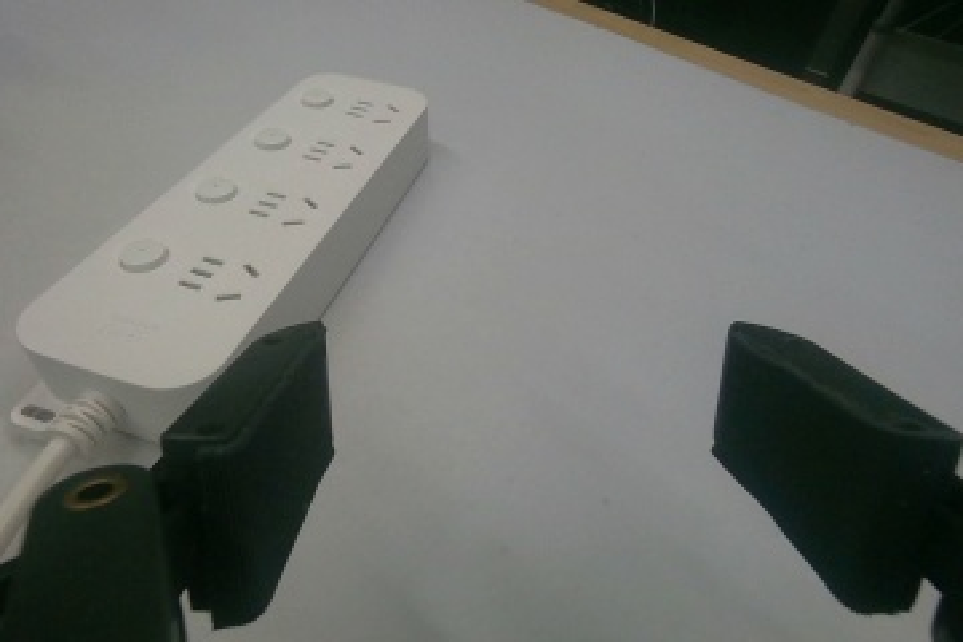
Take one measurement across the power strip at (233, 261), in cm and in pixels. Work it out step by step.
Physical span ~ 21.1 cm
Edges: (32, 426), (426, 104)
Span in the image = sqrt((426 - 32)**2 + (426 - 104)**2) = 509 px
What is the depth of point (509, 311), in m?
0.24
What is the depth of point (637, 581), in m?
0.17
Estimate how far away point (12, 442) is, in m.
0.18
